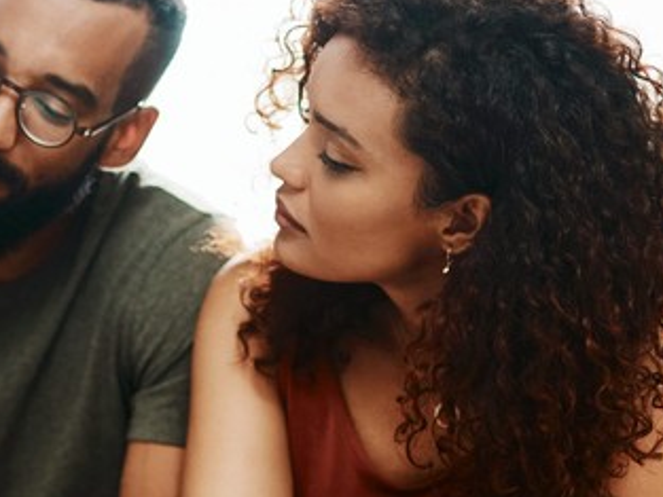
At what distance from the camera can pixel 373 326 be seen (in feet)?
5.04

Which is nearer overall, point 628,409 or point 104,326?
point 628,409

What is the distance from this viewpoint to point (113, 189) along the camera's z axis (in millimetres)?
1716

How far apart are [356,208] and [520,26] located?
0.67 feet

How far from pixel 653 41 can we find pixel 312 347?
1151mm

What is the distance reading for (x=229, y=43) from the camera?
2.54 m

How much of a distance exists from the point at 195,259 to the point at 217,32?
0.96 m

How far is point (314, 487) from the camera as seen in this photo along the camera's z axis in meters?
1.50

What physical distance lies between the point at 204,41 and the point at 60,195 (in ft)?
3.15

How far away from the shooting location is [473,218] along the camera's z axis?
140cm

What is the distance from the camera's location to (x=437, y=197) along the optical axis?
138 centimetres

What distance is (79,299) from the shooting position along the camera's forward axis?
1657 millimetres

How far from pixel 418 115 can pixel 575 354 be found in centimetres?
24

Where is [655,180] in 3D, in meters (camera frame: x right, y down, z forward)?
(0.27, -0.06, 1.40)

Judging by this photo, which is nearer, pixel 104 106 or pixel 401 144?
pixel 401 144

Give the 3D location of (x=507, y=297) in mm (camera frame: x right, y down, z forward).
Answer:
(146, 41, 1365)

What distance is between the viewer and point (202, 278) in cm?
165

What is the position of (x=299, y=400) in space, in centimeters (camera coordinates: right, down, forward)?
(-3, 14, 150)

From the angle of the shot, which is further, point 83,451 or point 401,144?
point 83,451

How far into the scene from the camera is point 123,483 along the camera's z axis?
157cm

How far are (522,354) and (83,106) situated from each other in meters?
0.52
